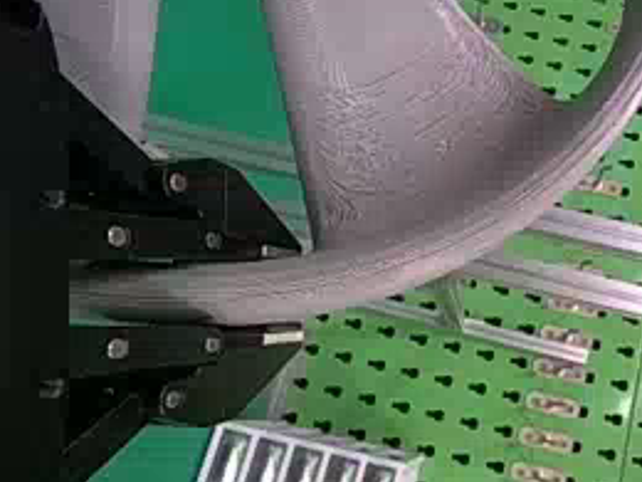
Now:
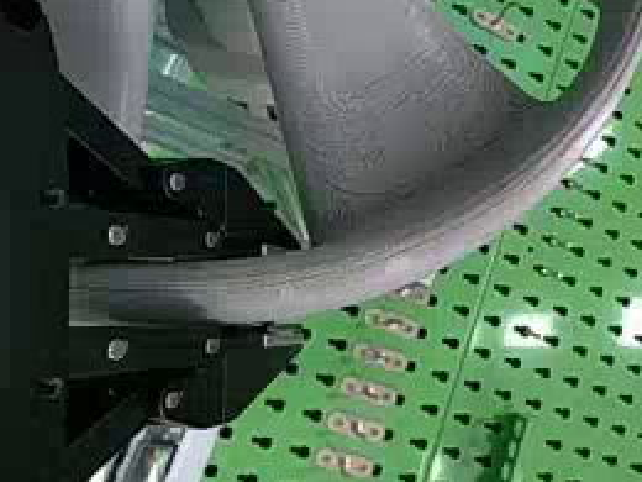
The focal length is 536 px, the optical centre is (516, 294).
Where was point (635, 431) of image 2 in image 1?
out of view
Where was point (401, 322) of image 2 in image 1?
[562, 403]
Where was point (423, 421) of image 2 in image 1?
out of view
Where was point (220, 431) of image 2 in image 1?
out of view
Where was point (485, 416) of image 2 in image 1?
out of view
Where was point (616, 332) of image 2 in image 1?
out of view
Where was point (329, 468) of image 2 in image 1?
out of view
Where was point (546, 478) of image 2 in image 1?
out of view
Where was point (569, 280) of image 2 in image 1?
out of view
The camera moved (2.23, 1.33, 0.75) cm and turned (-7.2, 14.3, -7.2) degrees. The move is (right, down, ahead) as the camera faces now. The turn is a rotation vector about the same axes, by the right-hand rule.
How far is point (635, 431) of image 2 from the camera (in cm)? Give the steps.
In image 1: out of view, so can't triangulate
Depth ≈ 86.4 cm
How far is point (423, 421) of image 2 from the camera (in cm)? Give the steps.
In image 1: out of view, so can't triangulate
Depth ≈ 76.4 cm
